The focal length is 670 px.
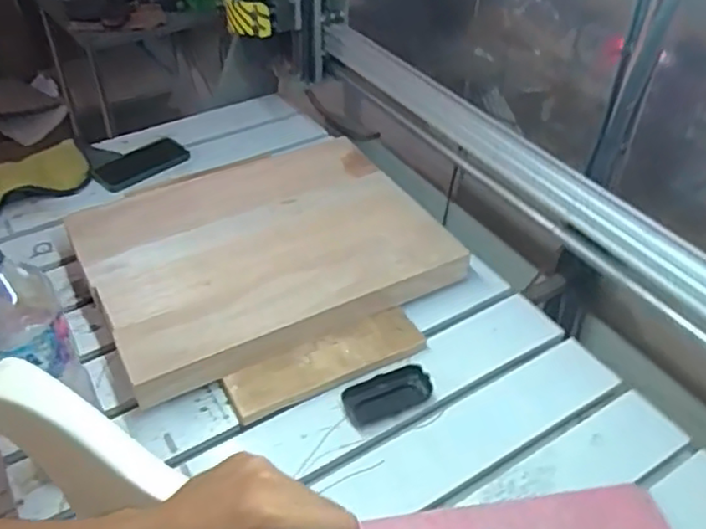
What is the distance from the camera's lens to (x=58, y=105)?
202.9 centimetres

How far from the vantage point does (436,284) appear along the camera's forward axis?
3.069 feet

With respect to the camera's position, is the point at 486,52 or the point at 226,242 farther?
the point at 486,52

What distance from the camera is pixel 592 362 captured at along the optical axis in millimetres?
879

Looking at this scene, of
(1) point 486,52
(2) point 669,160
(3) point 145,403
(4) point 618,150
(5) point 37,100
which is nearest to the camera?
(3) point 145,403

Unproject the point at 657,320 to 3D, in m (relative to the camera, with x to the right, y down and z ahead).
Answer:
(0.457, 0.085, 1.001)

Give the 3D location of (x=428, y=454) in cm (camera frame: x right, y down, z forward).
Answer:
(8.8, 22.0, 77.4)

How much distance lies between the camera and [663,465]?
0.76m

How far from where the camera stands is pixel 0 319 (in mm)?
583

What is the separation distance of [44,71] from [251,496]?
216.5 cm

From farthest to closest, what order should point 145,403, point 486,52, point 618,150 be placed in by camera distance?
point 486,52 → point 618,150 → point 145,403

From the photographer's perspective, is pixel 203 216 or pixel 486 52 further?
pixel 486 52

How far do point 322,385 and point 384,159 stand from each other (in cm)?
72.0

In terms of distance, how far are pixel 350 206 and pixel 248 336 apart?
312 millimetres

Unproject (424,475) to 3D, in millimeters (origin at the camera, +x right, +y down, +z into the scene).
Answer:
(81, 238, 753)

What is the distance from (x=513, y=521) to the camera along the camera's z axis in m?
0.71

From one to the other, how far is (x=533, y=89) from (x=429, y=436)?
73.8 centimetres

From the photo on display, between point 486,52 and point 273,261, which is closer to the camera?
point 273,261

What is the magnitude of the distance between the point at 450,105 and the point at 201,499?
2.459 feet

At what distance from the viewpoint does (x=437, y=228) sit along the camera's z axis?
3.236ft

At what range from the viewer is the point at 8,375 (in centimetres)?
50.7

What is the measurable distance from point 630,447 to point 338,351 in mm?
365

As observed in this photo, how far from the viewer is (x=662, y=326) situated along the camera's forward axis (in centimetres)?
99.9
